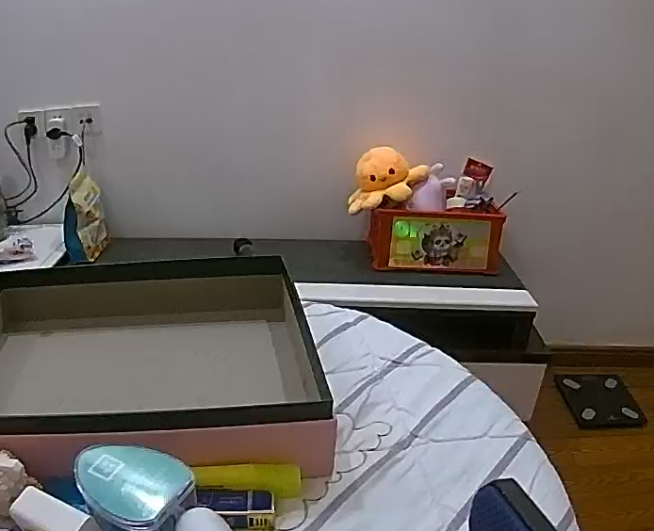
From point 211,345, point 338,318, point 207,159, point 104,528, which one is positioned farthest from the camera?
point 207,159

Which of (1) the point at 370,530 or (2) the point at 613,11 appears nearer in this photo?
(1) the point at 370,530

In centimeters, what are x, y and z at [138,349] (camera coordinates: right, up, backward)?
(-15.9, -7.1, -47.4)

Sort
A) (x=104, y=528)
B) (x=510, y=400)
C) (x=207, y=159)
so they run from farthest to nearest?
(x=207, y=159) > (x=510, y=400) > (x=104, y=528)

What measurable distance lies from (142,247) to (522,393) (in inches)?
41.59

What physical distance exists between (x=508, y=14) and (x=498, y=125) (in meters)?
0.31

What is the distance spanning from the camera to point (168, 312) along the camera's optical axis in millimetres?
530

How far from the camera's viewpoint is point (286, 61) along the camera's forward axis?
4.675ft

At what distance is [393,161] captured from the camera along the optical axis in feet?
4.53

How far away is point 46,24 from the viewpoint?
4.375 feet

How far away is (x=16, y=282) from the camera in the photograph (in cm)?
49.1

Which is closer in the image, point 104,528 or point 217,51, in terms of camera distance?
point 104,528

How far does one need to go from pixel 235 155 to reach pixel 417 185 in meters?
0.48

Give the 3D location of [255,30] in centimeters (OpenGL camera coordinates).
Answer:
(-16.1, 60.0, -139.2)

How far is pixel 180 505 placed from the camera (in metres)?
0.28

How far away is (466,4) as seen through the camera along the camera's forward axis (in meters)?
1.39

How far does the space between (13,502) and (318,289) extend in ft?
3.40

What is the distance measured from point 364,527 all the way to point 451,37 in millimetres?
1369

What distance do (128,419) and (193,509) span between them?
71mm

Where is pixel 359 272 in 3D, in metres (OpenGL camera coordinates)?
(0.078, -0.016, -1.402)

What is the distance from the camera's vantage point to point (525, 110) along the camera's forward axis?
1496mm

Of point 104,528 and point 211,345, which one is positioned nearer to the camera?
point 104,528

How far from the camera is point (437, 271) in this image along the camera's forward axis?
1424mm
